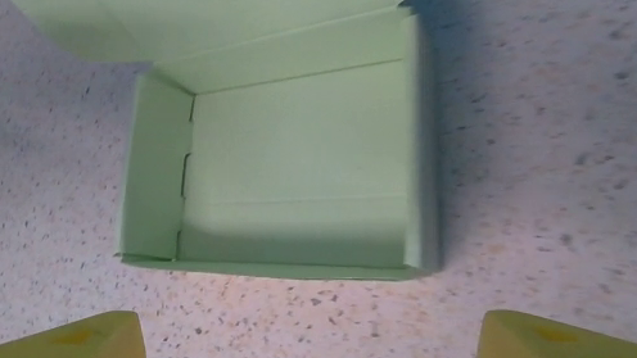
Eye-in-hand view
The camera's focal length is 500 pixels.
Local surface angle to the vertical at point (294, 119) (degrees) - 90 degrees
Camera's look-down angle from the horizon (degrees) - 60 degrees
